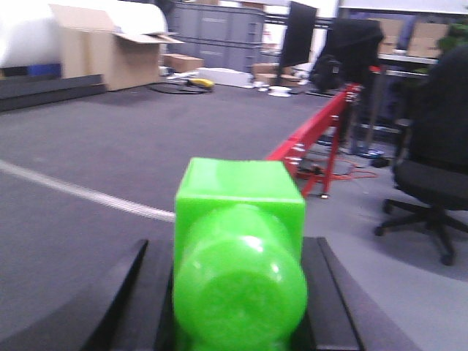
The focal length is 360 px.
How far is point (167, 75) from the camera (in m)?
2.180
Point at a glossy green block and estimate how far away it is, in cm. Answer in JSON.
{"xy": [239, 296], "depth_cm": 7.9}
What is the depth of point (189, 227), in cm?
9.3
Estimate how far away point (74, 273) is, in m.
0.492
